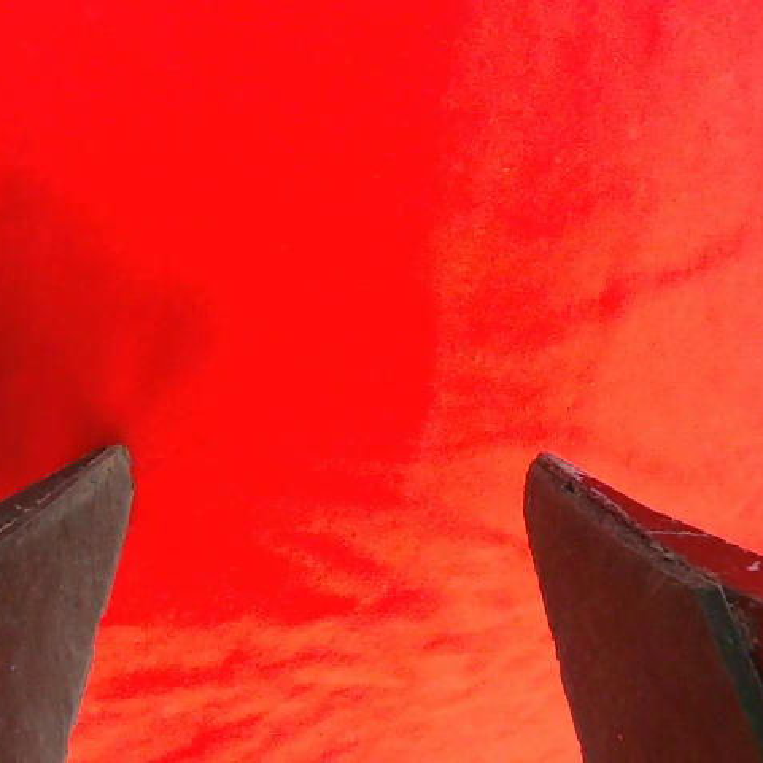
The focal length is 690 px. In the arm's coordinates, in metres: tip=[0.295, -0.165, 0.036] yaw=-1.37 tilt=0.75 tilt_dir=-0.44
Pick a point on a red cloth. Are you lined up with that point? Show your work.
Red cloth: at (350, 250)
Going straight down, the gripper lands at: (264, 430)
Gap right in the image ≈ 0.022 m
Gap up in the image ≈ 0.043 m
Image right, in the arm's axes = (cos(yaw), sin(yaw)) = (cos(-1.37), sin(-1.37)) = (0.199, -0.980)
Image up, in the arm's axes = (-sin(yaw), cos(yaw)) = (0.980, 0.199)
Move = gap right · image right + gap up · image up = 0.022 · (0.199, -0.980) + 0.043 · (0.980, 0.199) = (0.047, -0.013) m
Goal = tip + move = (0.295, -0.165) + (0.047, -0.013) = (0.342, -0.178) m
Distance to move = √(0.047² + (-0.013)²) = 0.049 m
Lined up (within 0.02 m)? 0.049 ≥ 0.02, so no
